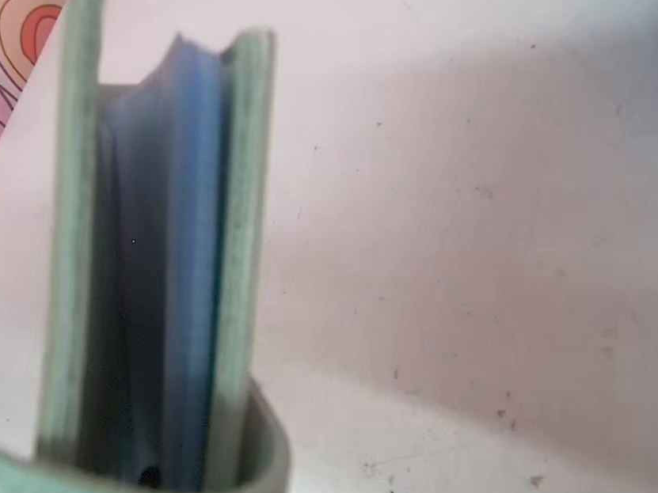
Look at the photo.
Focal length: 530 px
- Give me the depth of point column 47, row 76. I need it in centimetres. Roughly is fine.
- 56 cm.
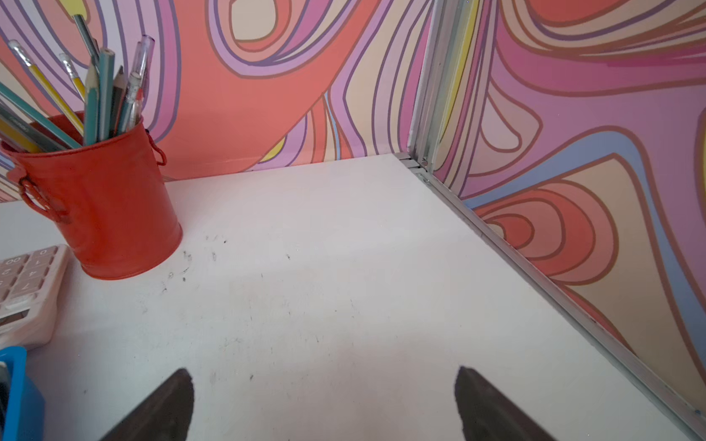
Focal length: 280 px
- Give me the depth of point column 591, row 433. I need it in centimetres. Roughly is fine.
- 18 cm.
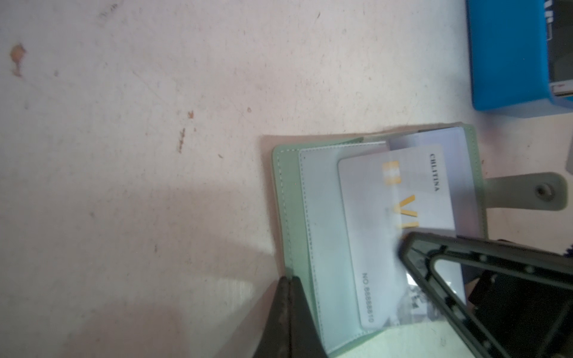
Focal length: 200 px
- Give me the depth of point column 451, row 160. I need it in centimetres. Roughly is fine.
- 13 cm.
